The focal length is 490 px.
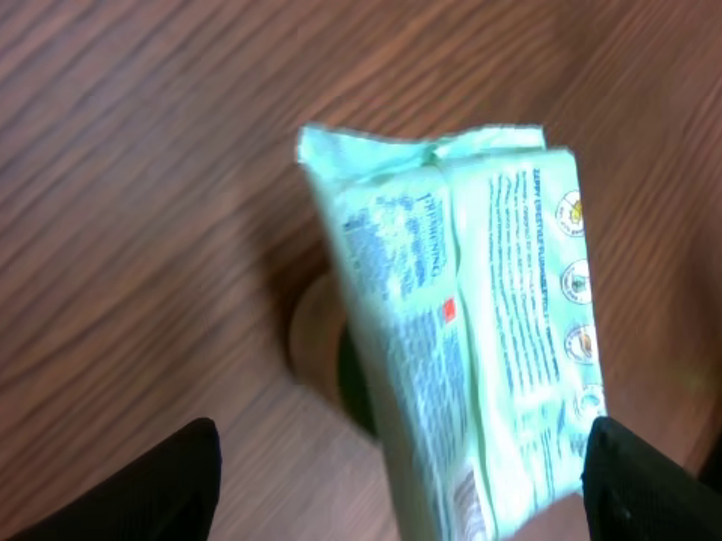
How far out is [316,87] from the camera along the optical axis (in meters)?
0.22

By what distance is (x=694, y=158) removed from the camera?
1.067 feet

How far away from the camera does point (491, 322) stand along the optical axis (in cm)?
12.6

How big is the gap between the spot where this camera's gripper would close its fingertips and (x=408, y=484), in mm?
41

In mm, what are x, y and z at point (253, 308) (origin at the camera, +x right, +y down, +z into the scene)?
(-45, 16, 209)

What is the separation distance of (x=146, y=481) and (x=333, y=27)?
0.662 feet

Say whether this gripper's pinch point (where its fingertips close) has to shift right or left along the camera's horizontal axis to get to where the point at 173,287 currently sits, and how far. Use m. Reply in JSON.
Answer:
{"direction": "left", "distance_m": 0.079}

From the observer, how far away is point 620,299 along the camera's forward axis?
0.30 meters

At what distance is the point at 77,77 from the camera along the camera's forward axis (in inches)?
7.13

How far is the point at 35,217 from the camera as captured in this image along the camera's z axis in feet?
0.58

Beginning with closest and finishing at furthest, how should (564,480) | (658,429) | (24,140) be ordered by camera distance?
(564,480), (24,140), (658,429)

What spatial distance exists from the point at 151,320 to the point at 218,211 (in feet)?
0.16

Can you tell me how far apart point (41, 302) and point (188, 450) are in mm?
129

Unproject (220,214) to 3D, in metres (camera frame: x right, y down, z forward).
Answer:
(-0.057, -0.023, 0.203)

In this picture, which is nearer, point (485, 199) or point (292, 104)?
point (485, 199)

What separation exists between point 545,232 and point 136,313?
152 millimetres

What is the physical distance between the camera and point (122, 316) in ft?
0.62

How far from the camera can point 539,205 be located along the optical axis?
0.420ft

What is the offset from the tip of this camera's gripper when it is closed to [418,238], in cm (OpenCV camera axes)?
(0.8, -4.2, 2.2)

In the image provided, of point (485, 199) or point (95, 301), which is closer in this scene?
point (485, 199)

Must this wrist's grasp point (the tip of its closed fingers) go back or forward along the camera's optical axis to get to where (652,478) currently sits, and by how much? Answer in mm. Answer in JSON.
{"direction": "back", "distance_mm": 28}

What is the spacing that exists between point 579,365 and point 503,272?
0.04m

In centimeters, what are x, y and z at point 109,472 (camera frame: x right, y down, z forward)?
(-9.5, 7.7, 19.1)

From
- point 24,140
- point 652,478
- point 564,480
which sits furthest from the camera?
point 24,140

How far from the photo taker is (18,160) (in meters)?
0.18

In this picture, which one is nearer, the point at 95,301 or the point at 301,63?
the point at 95,301

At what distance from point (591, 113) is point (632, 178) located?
5.2cm
